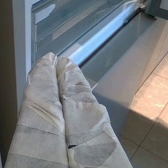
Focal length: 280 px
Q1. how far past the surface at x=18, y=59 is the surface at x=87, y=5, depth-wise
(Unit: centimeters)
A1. By about 19.1 cm.

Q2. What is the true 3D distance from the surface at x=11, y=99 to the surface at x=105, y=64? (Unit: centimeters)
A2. Around 26.3 cm.

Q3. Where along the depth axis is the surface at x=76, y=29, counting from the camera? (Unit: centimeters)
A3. Somewhere near 62.7 cm.

